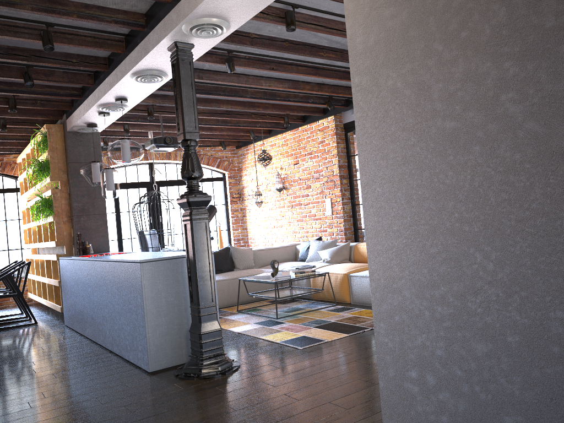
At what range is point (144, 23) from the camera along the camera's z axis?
3769 mm

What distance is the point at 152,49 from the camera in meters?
3.69

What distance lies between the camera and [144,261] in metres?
3.61

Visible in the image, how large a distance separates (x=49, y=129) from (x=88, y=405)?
426cm

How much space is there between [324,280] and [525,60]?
14.2 ft

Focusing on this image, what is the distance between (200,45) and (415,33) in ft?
7.72

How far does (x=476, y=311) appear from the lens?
1.60m

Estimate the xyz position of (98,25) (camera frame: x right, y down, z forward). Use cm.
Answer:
(-147, -152, 391)

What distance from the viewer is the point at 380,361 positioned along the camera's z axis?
1.96 metres

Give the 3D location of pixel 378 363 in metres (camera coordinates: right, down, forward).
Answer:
(0.39, 0.60, 1.98)

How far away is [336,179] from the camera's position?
24.5 feet

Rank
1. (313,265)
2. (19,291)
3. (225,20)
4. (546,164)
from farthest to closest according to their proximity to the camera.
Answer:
(19,291) > (313,265) > (225,20) > (546,164)

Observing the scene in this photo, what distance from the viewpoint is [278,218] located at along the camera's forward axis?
8.80 meters

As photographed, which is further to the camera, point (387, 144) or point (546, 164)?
point (387, 144)

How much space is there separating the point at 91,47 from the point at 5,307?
244 inches

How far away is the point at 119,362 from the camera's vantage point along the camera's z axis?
13.1ft

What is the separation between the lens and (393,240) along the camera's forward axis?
187cm

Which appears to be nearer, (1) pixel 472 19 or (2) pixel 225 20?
(1) pixel 472 19

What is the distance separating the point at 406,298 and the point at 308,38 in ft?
11.2

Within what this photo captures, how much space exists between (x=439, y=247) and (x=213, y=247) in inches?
1808

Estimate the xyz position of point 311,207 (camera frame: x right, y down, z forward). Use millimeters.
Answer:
(483, -120, 8001)

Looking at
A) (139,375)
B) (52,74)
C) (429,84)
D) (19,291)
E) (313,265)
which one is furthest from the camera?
(19,291)

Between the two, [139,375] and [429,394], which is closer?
[429,394]
